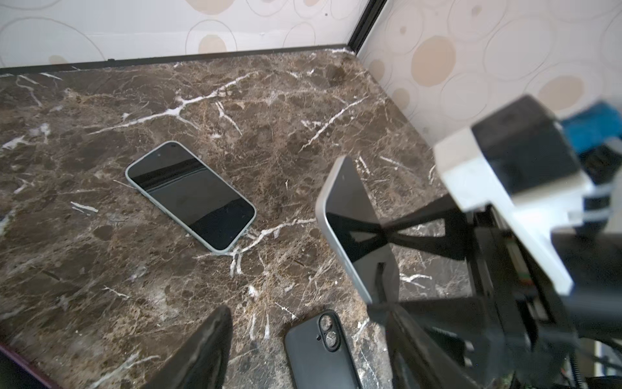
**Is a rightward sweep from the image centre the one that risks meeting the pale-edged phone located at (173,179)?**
No

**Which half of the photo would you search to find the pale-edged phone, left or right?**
Left

